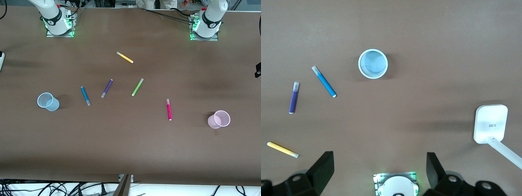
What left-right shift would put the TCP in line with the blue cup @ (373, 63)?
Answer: Left 54mm
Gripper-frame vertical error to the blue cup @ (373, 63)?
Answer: Up 136mm
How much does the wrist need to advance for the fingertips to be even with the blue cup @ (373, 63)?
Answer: About 422mm
